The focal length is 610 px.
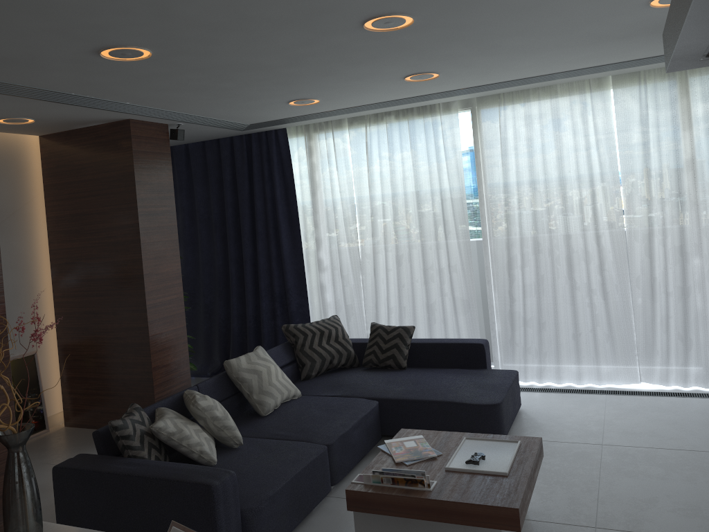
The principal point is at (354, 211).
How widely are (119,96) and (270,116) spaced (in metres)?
1.57

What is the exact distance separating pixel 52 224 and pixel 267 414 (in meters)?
2.67

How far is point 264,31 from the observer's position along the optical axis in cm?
299

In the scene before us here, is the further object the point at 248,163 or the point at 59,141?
the point at 248,163

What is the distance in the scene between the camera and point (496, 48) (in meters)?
3.74

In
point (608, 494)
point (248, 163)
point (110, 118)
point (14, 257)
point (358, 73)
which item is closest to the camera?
point (608, 494)

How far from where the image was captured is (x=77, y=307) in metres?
5.23

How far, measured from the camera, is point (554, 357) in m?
5.26

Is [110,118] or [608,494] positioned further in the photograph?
[110,118]

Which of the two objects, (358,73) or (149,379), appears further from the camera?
(149,379)

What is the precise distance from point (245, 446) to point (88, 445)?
6.30 feet

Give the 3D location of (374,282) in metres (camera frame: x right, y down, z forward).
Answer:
(0.19, 0.70, 5.96)

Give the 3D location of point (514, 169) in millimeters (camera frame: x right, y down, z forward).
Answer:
(1405, -368, 5362)

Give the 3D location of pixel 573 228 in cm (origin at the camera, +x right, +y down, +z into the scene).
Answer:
(186, 15, 518)

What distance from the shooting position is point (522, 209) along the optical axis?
5.33 m

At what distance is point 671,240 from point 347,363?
111 inches

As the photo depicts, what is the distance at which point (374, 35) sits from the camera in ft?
10.6

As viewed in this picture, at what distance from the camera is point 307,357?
5.01 m

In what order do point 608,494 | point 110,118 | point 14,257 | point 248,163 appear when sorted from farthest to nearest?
point 248,163
point 14,257
point 110,118
point 608,494

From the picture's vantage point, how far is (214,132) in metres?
6.07

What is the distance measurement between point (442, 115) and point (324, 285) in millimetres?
2048

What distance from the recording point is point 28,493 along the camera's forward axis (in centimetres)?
588

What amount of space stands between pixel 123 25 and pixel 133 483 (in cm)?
211
